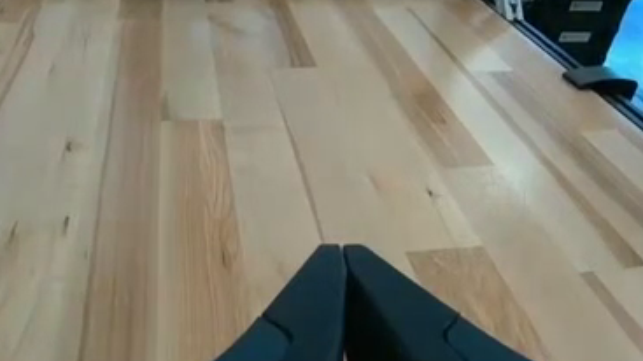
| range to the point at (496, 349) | 67 mm |
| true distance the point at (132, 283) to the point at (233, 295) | 53 mm |
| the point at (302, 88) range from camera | 474 mm |
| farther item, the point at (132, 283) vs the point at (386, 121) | The point at (386, 121) |
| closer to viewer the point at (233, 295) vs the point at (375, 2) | The point at (233, 295) |
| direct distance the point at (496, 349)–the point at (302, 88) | 420 mm |
